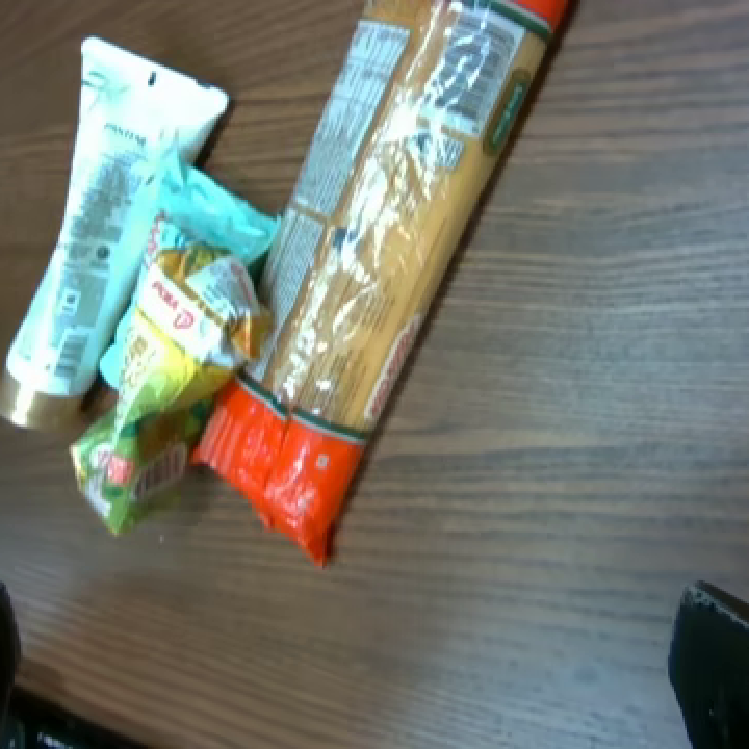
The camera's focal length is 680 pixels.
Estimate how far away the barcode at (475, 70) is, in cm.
26.2
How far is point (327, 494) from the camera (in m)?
0.304
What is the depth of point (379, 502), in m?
0.314
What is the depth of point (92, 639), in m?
0.410
